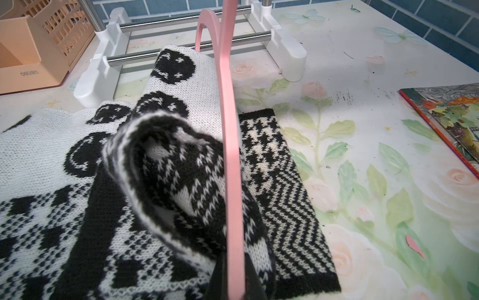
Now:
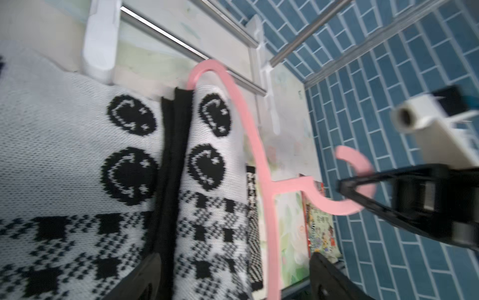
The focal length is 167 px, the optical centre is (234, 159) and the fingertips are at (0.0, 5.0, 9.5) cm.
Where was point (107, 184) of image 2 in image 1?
[66, 165]
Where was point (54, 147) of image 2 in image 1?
[40, 151]
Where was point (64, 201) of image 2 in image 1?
[35, 185]
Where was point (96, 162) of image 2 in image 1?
[65, 152]
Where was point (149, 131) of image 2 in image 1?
[116, 118]
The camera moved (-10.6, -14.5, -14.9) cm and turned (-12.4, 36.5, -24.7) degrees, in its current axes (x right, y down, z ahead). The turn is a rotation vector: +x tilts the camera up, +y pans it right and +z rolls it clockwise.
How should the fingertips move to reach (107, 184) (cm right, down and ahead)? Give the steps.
Same point in image 1: (66, 165)
Lens distortion: small
Without the rotation = (66, 165) rotated by (12.4, -36.5, 24.7) degrees = (-1022, -451)
Disparity in x = -1022 - 107 = -1129 px
Pixels from centre = -1022 - 234 = -1256 px
Depth = (focal length * move right - pixels from centre * move ahead) / disparity = (167 * (-10.6) - (-1256) * (-14.9)) / (-1129) = (-1770.2 - 18714.4) / (-1129) = -20484.6 / (-1129) = 18.1 cm
Right of the camera ≈ -13.7 cm
Down from the camera ≈ 2.5 cm
From the fingertips = (right, down, depth) - fingertips = (-13.7, 2.5, 18.1) - (0.0, 5.0, 9.5) = (-13.7, -2.5, 8.6) cm
Between the fingers? no
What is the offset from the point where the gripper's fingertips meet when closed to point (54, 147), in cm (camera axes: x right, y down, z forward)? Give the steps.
Same point in image 1: (40, 151)
Lens distortion: small
Without the rotation = (40, 151) rotated by (12.4, -36.5, 24.7) degrees = (-3097, -1679)
Disparity in x = -3097 - 54 = -3151 px
Pixels from centre = -3097 - 234 = -3331 px
Depth = (focal length * move right - pixels from centre * move ahead) / disparity = (167 * (-10.6) - (-3331) * (-14.9)) / (-3151) = (-1770.2 - 49631.9) / (-3151) = -51402.1 / (-3151) = 16.3 cm
Right of the camera = (x - centre x) * depth / focal length = (54 - 234) * 16.3 / 167 = -17.6 cm
Down from the camera = (y - centre y) * depth / focal length = (147 - 159) * 16.3 / 167 = -1.2 cm
From the fingertips = (right, down, depth) - fingertips = (-17.6, -1.2, 16.3) - (0.0, 5.0, 9.5) = (-17.6, -6.2, 6.8) cm
Between the fingers? no
